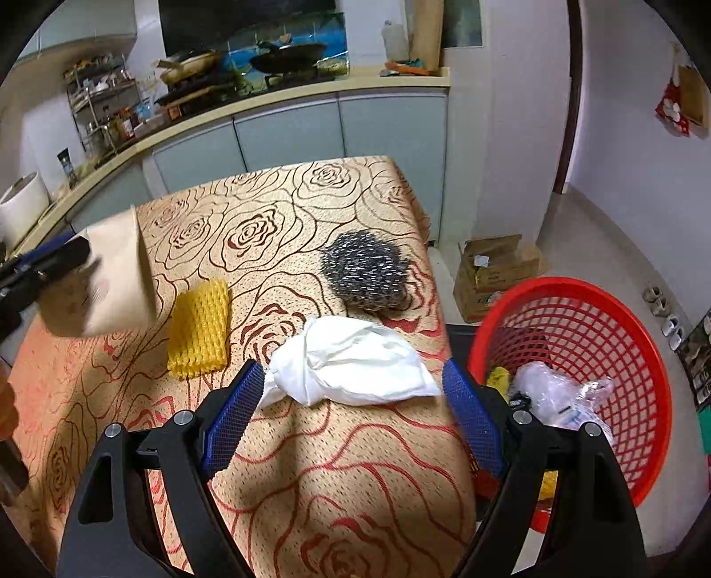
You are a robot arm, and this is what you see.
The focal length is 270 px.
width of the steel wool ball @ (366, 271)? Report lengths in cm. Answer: 5.3 centimeters
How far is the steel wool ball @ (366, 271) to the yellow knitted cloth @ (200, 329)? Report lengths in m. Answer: 0.121 meters
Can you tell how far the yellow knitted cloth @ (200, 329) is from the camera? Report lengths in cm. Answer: 16.9 centimeters
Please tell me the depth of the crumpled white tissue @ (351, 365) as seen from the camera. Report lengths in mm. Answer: 129 millimeters
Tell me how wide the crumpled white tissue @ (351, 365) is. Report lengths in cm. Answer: 4.5 centimeters
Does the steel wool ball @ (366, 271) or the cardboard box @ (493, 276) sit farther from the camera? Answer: the cardboard box
